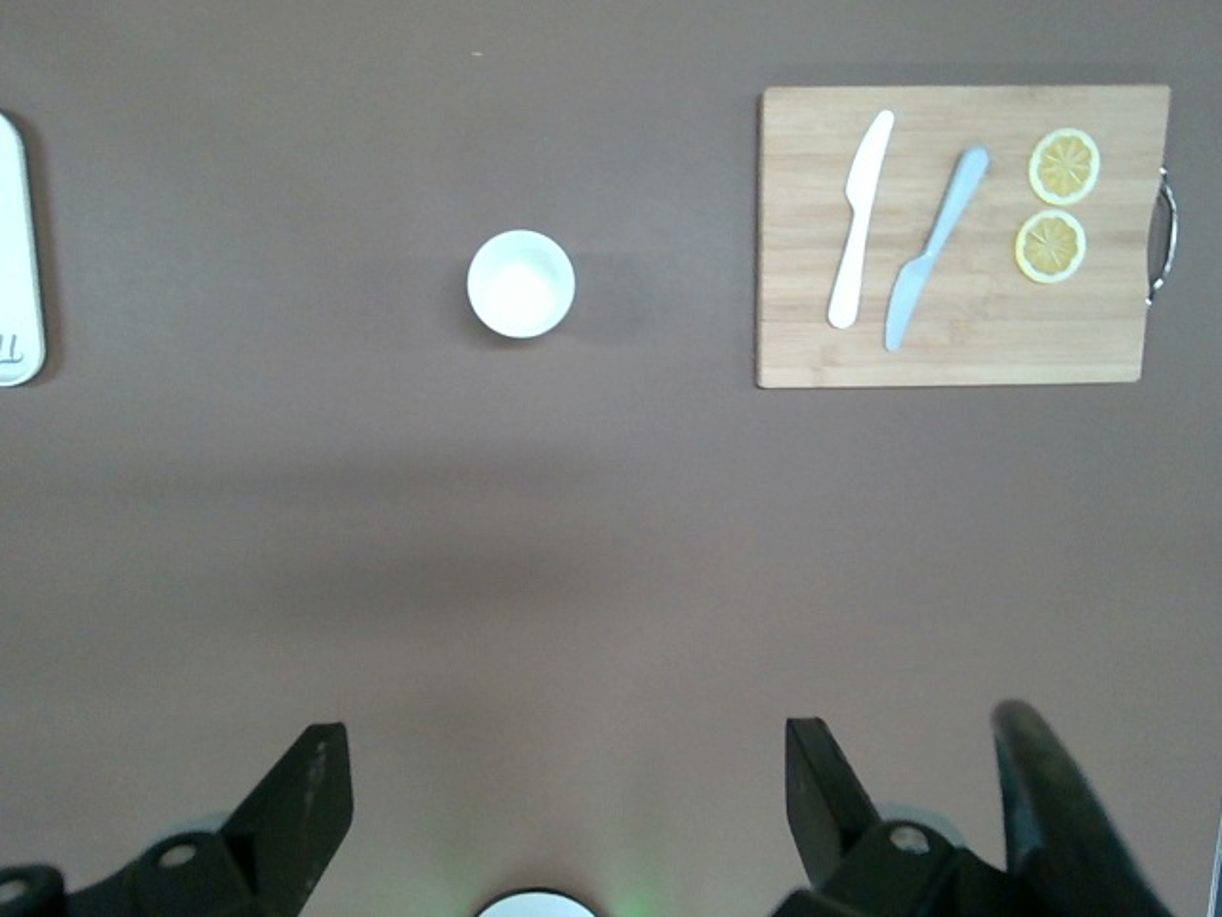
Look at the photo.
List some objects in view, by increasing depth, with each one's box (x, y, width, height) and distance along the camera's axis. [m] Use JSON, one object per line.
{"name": "white round object", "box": [468, 229, 107, 109], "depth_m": 0.553}
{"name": "light blue knife", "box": [884, 145, 105, 207], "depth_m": 0.586}
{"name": "white knife", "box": [827, 109, 68, 220], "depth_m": 0.588}
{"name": "lemon slice", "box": [1029, 128, 71, 78], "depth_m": 0.595}
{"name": "lemon slice", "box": [1014, 210, 72, 75], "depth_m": 0.604}
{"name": "white plastic object", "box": [0, 115, 46, 271], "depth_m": 0.605}
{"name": "wooden cutting board", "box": [758, 86, 412, 302], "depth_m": 0.613}

